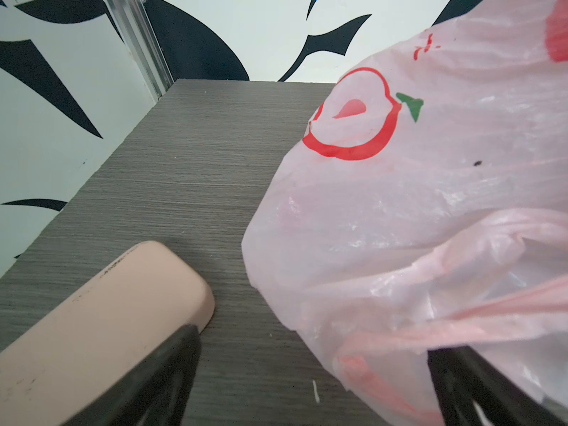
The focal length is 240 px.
Say which is nearer to the lens: the point at (x=250, y=348) or the point at (x=300, y=115). point at (x=250, y=348)
What's the camera's distance to the point at (x=145, y=393) in cm? Roughly is fine. Number only. 8
Is the point at (x=249, y=352) in excess of 30 centimetres from the lens? No
Estimate the distance between the camera and the point at (x=115, y=322). Answer in cm. Roughly is fine. Number only. 15
